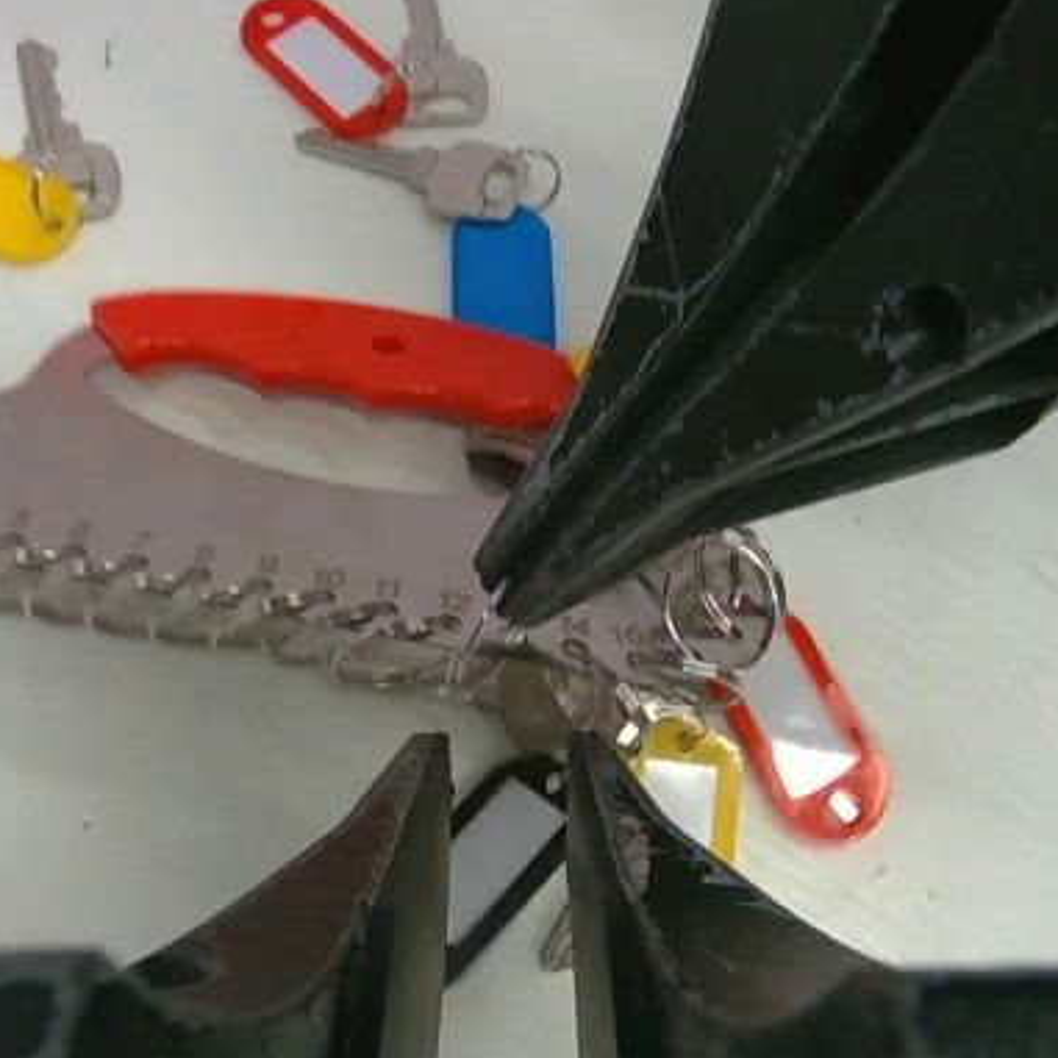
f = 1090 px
Input: Which side of the red-tagged key located at [292, 34], right or left in the camera view, faces away from the blue-tagged key located at [501, 262]?
Output: left
Input: For the blue-tagged key located at [501, 262] to have a smaller x coordinate than the red-tagged key located at [292, 34], which way must the x-axis increase across the image: right or left?
Output: left
